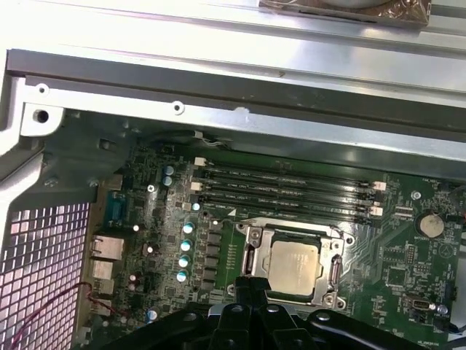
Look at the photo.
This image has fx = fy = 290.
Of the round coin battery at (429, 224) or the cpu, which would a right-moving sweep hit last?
the round coin battery
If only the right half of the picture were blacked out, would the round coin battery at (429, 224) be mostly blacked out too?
yes
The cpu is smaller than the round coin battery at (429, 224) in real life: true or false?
false
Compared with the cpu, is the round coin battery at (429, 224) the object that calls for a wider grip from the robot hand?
no
